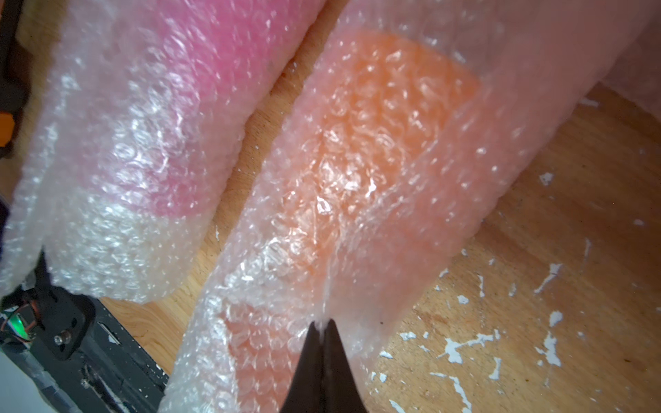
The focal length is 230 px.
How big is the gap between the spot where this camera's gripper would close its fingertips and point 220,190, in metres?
0.107

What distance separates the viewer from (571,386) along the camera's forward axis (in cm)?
14.1

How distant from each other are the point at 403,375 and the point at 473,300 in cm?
7.1

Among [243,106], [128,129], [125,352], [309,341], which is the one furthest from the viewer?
[125,352]

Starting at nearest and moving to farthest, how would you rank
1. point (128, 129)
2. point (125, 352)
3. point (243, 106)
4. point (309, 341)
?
point (309, 341) → point (128, 129) → point (243, 106) → point (125, 352)

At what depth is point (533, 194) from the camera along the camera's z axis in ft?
0.450

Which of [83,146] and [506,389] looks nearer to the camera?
[83,146]

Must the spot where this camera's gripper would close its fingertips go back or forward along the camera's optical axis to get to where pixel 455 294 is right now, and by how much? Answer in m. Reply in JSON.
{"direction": "forward", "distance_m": 0.057}

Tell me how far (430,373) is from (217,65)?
21.8 centimetres

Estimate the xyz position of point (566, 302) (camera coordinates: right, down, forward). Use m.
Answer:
(0.145, 0.055, 0.138)

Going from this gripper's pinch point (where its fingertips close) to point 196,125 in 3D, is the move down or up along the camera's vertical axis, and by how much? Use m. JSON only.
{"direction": "up", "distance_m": 0.087}

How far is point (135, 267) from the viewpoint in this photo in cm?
12.9

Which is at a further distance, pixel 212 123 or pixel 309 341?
pixel 212 123

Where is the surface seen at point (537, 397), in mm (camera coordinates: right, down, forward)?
(135, 115, 146)

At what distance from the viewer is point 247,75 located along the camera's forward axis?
0.404ft

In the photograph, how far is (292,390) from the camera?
6.3 centimetres

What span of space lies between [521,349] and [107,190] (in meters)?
0.250

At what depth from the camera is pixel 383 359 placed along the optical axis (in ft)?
0.550

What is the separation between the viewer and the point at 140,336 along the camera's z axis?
0.222 m

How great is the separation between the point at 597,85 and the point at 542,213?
6.9cm

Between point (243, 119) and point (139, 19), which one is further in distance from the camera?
point (243, 119)

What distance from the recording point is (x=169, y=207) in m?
0.127

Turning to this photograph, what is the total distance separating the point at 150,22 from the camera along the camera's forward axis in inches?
3.78

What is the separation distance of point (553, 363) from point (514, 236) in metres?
0.078

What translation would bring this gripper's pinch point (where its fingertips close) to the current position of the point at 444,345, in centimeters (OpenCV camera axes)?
(8.1, 4.0, 6.2)

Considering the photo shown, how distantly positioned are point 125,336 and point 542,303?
0.346 m

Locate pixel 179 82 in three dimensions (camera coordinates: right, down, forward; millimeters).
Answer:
(-67, -52, 107)
